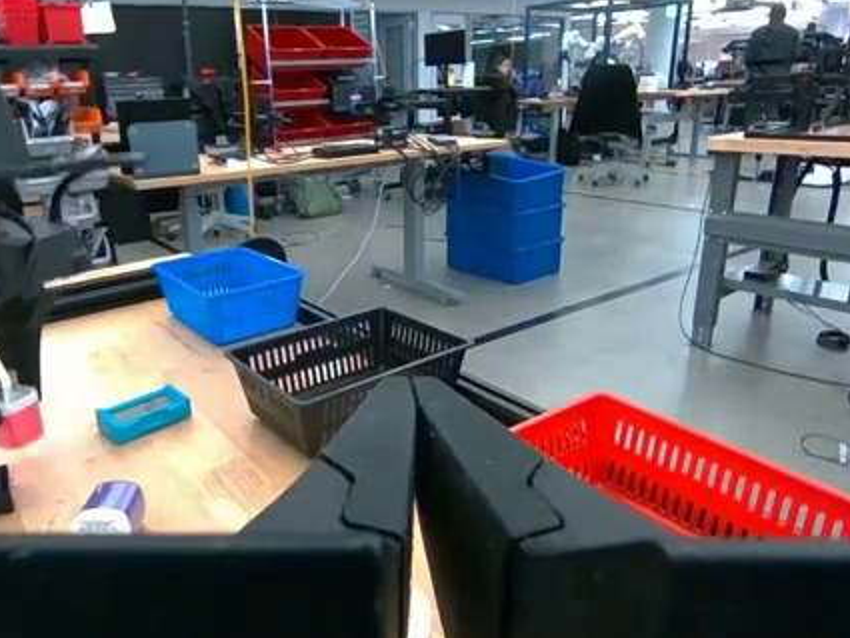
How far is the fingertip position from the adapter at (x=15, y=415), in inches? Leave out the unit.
16.2
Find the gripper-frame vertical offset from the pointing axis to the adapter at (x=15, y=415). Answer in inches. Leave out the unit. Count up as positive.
-6.9
